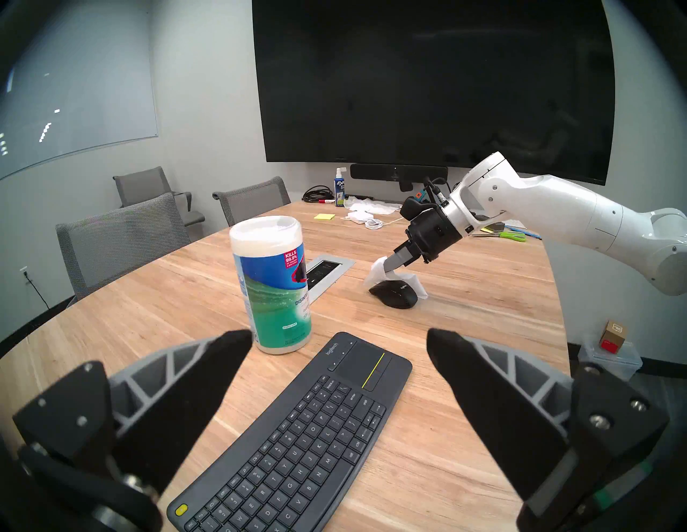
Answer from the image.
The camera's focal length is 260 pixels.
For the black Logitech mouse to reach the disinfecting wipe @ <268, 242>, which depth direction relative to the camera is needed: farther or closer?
closer
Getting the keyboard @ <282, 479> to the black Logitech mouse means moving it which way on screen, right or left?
right
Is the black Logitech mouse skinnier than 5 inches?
yes
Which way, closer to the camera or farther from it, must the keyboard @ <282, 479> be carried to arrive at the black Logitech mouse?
farther
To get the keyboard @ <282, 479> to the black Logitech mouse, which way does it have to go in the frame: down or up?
up
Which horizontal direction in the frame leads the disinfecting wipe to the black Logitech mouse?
right
